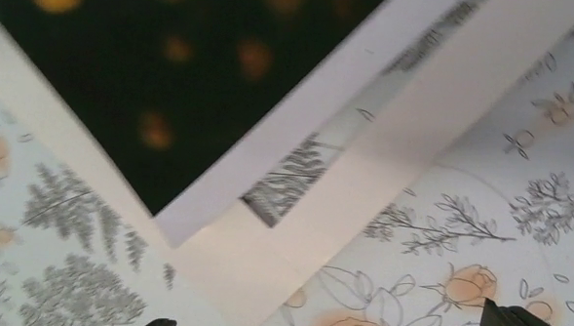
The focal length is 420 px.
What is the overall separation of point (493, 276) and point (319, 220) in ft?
0.227

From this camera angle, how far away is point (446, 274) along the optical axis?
6.02 inches

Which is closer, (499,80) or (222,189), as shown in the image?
(499,80)

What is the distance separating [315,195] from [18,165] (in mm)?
146

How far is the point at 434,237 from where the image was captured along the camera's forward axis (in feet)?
0.500

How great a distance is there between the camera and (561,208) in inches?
5.40

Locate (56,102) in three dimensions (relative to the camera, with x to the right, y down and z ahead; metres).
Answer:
(-0.101, -0.026, 0.195)

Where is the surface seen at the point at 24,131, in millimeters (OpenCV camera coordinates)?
(-120, -14, 204)

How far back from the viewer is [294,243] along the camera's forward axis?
0.546ft

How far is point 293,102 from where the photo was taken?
0.160 m

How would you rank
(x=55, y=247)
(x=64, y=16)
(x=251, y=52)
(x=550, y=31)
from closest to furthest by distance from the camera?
1. (x=550, y=31)
2. (x=251, y=52)
3. (x=64, y=16)
4. (x=55, y=247)

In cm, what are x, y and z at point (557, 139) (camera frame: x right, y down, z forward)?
(9.2, -0.8, 13.5)

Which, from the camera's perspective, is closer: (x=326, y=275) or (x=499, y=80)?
(x=499, y=80)

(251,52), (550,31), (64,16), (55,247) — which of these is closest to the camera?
(550,31)

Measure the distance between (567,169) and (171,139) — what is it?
0.490 feet

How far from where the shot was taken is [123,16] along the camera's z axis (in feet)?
0.579

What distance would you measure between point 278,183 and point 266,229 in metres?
0.020

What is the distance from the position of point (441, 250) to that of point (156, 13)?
5.65 inches

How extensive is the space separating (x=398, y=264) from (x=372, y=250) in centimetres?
1.1

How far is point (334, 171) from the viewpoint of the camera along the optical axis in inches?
6.25

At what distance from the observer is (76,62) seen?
185 mm

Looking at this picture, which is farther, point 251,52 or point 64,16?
point 64,16

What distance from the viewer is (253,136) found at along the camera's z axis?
0.167m
